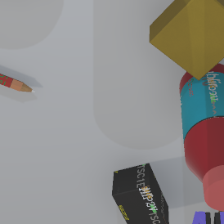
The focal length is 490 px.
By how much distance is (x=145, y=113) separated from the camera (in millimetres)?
434

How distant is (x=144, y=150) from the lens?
0.460m

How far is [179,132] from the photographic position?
1.458 feet

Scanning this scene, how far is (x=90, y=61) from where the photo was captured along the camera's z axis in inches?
15.95

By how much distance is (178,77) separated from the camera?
40.9 centimetres

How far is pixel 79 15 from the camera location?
382mm
